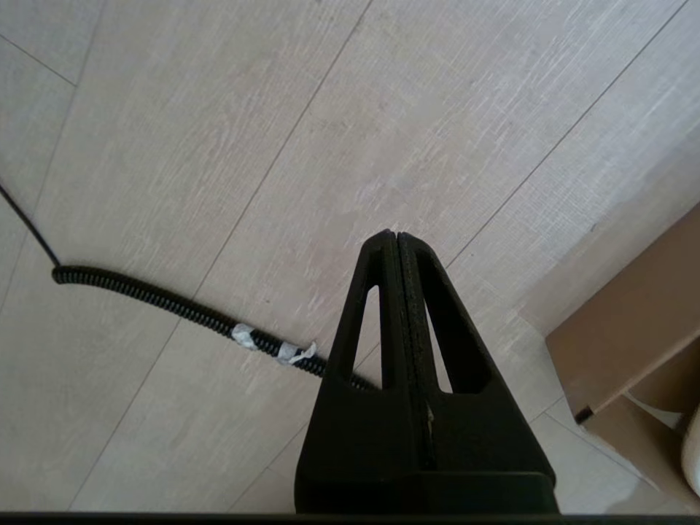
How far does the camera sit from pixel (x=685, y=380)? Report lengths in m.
Roughly 0.482m.
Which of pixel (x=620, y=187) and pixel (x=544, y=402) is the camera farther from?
Pixel (x=544, y=402).
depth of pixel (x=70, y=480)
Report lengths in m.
Approximately 0.731m.
